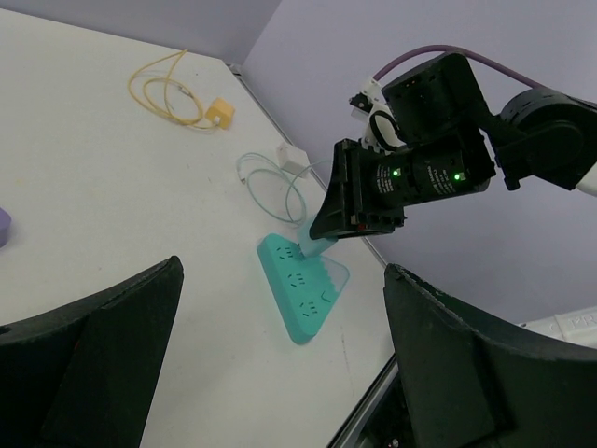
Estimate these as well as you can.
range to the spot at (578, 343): 37 centimeters.
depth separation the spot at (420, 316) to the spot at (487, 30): 50 centimeters.
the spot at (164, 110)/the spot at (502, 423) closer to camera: The spot at (502, 423).
